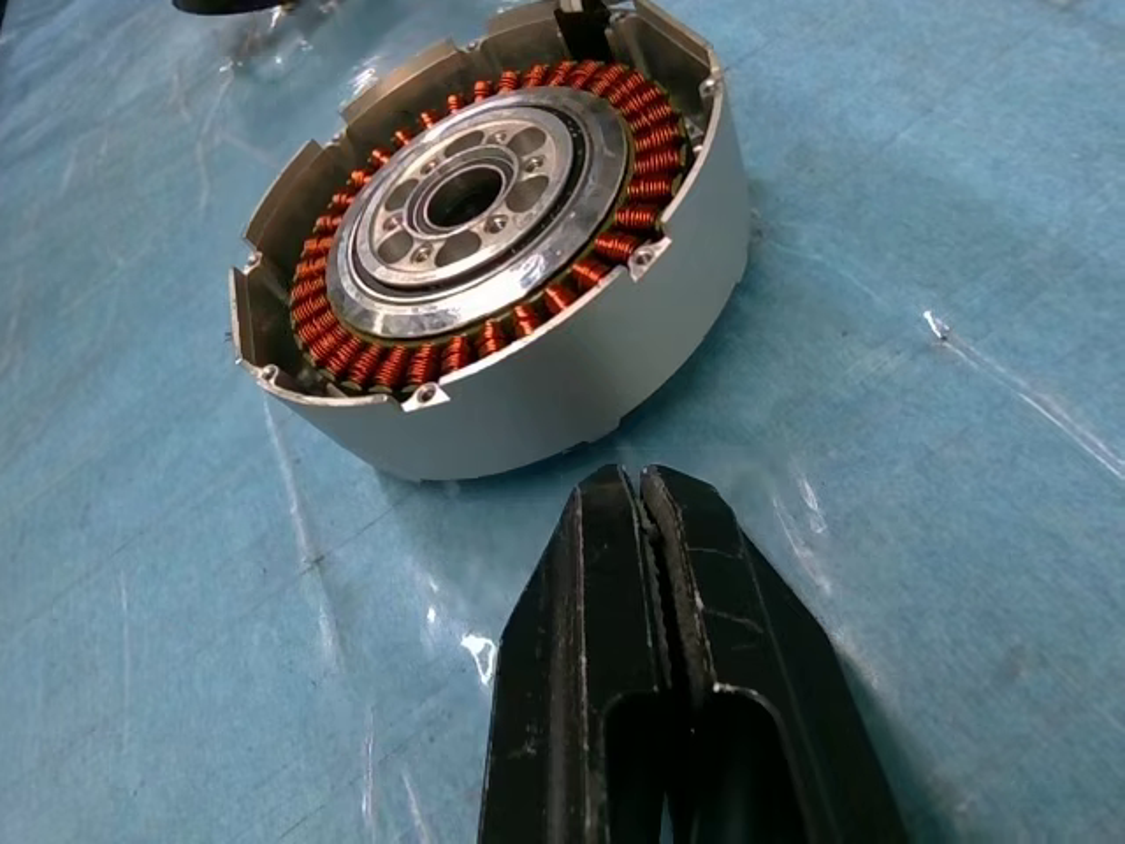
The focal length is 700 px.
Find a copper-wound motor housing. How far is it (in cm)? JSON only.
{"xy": [482, 273], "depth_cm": 11.3}
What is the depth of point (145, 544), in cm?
15.5
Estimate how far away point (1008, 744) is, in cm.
7.9
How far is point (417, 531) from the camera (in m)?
0.127
